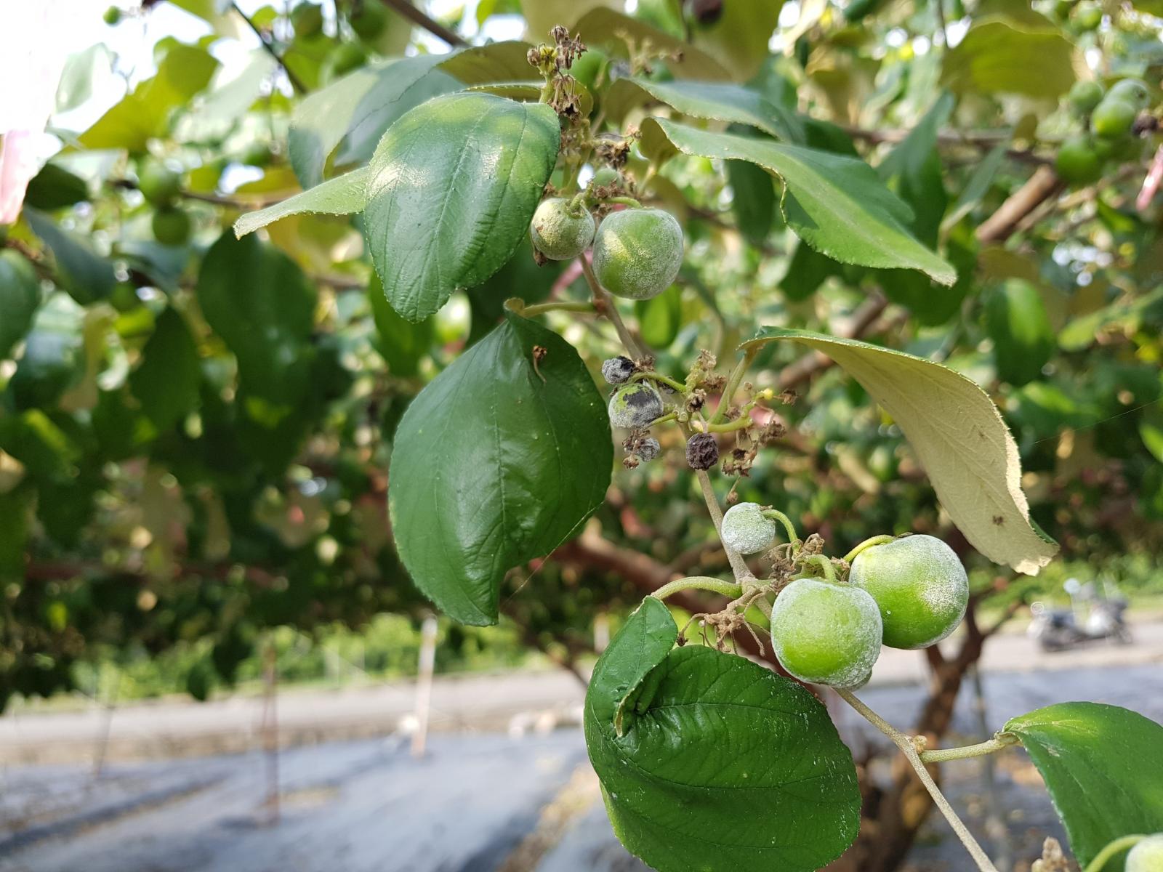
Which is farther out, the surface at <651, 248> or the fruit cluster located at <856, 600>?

surface at <651, 248>

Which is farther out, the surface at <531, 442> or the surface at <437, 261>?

surface at <531, 442>

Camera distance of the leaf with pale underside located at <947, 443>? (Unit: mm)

273

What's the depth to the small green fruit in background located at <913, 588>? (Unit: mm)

250

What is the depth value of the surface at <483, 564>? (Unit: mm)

285

